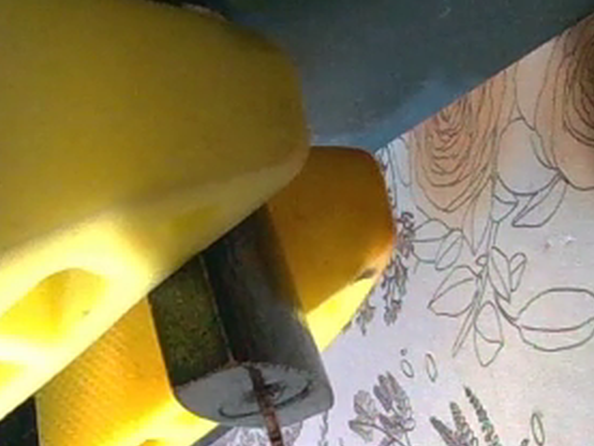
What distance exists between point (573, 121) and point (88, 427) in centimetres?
7.6

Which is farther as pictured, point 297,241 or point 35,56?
point 297,241

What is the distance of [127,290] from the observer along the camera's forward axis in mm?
81

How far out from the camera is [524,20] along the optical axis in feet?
0.358

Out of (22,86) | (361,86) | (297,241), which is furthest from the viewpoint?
(361,86)

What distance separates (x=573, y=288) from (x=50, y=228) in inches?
2.70

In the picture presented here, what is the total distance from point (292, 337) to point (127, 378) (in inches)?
1.08

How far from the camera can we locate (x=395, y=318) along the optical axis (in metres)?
0.164

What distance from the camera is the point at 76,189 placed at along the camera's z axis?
7.2cm

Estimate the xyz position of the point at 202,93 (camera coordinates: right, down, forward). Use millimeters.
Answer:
(-9, -12, 80)

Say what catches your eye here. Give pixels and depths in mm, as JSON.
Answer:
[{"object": "padlock", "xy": [243, 339], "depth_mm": 85}]

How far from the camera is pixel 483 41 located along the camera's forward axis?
4.54 inches

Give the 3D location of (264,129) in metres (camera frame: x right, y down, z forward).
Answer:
(-0.003, -0.009, 0.082)

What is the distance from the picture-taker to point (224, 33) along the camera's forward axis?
0.084 m

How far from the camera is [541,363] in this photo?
11.4 cm

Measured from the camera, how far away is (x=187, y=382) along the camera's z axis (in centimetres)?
8.4

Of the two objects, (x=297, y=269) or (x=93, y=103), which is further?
(x=297, y=269)
